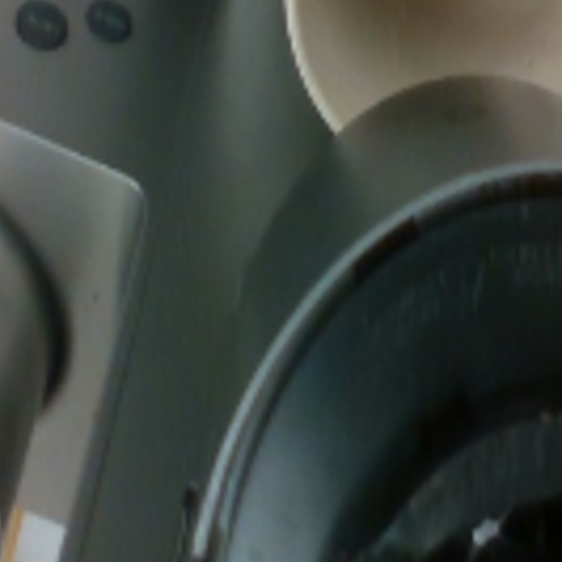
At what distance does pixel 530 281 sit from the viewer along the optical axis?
144mm

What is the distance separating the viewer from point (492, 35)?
0.353 meters

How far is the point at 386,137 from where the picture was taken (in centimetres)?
17.8

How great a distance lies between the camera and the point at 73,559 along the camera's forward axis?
0.839ft

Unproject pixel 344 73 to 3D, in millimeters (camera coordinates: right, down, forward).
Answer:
(20, -44, 327)

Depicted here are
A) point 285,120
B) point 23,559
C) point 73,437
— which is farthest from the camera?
point 23,559

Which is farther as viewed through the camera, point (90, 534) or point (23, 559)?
point (23, 559)

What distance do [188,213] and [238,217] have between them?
15 millimetres

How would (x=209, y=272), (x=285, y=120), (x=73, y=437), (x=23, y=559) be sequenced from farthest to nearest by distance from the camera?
(x=23, y=559) > (x=73, y=437) > (x=285, y=120) > (x=209, y=272)

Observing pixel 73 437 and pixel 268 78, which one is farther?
pixel 73 437

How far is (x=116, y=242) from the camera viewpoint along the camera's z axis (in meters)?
0.327

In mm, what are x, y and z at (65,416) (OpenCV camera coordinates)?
(-77, 32, 374)

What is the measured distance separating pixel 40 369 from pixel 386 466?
0.725 ft

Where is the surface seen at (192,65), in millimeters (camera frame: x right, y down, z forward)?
(-29, -48, 343)

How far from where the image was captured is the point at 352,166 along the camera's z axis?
0.175 m

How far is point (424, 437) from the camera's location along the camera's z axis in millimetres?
148

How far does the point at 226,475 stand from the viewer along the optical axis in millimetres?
150

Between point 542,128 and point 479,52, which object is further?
point 479,52

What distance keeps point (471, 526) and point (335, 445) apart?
2.0cm

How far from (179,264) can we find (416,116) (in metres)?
0.136

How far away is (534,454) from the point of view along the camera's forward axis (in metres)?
0.142

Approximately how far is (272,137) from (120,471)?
9.9 cm

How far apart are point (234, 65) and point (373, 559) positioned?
21.5 centimetres
